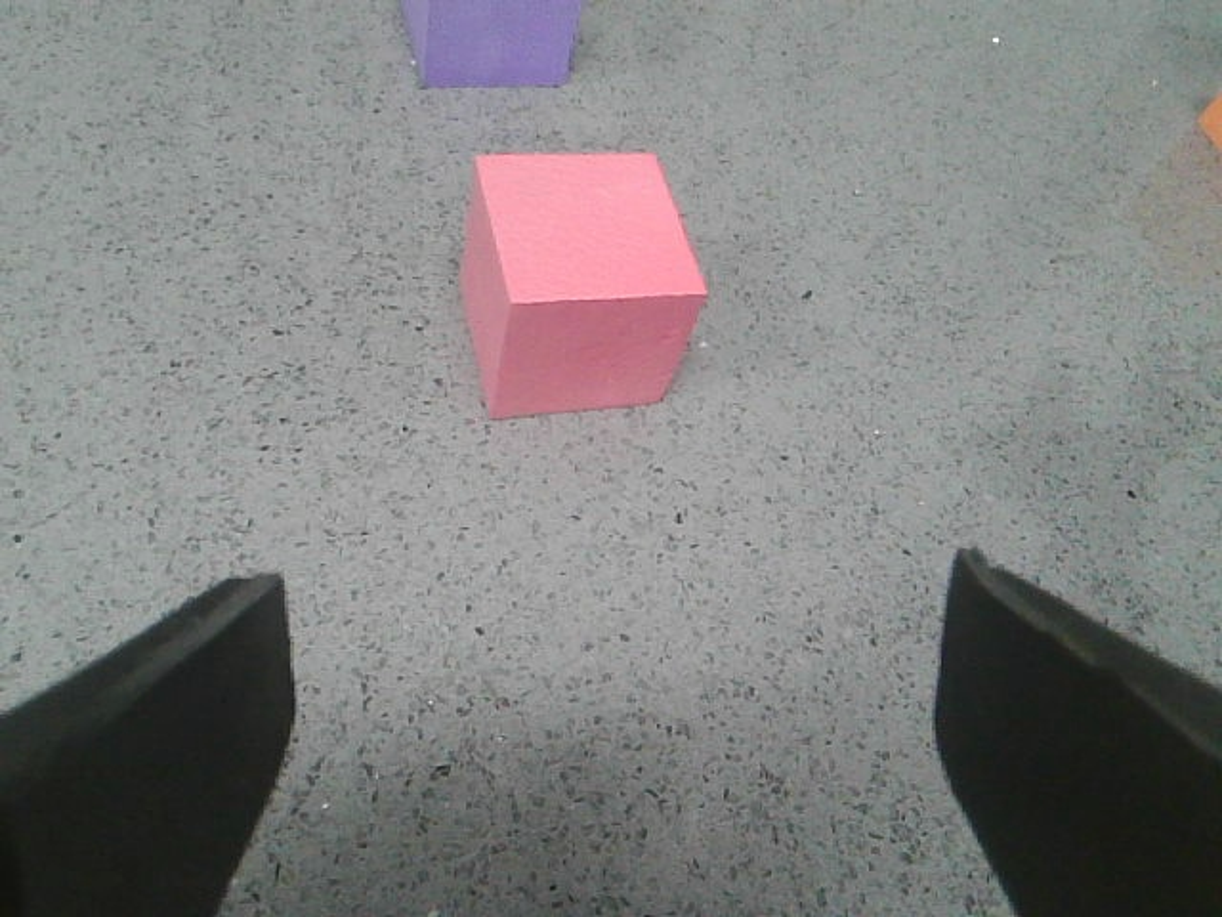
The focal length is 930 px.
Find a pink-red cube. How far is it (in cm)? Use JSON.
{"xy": [579, 277], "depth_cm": 26.7}
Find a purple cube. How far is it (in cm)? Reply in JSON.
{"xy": [489, 41], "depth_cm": 37.5}
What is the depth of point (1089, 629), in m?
0.083
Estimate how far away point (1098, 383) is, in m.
0.366
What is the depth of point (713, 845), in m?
0.243
